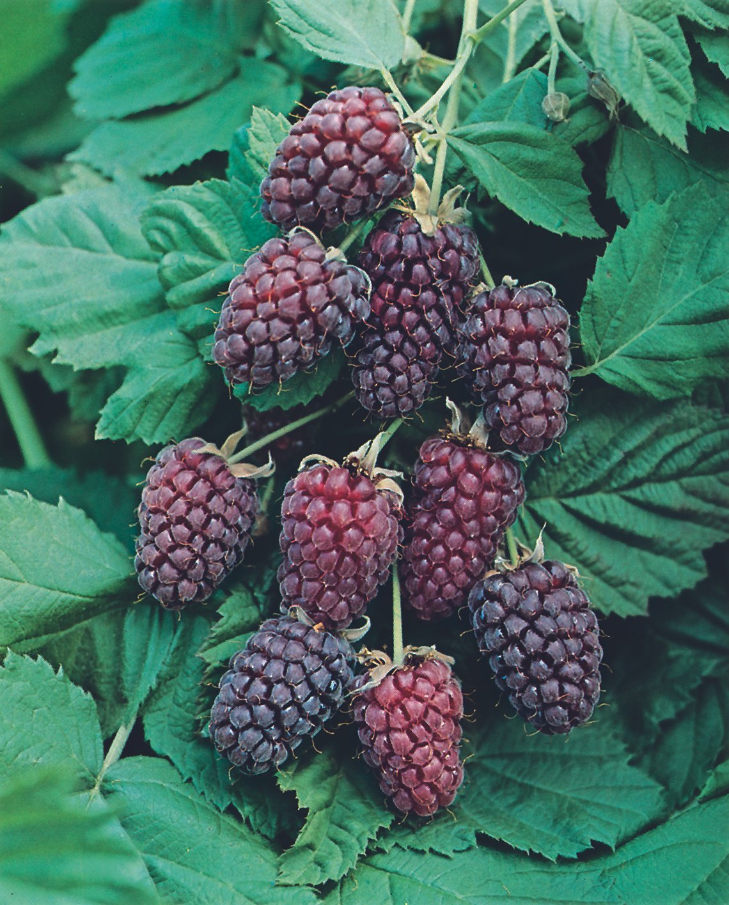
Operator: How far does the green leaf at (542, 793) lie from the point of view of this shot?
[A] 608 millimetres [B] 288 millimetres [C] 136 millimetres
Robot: B
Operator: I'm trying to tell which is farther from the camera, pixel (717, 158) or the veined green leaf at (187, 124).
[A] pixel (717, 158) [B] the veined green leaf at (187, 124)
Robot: B
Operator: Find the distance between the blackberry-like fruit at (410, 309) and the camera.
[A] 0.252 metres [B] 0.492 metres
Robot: A
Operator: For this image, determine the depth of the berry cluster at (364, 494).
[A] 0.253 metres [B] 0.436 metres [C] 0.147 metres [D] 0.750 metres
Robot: A
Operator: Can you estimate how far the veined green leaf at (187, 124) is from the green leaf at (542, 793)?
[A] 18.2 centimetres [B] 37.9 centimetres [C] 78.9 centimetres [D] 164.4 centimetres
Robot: A
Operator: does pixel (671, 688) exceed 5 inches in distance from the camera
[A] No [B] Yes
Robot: B
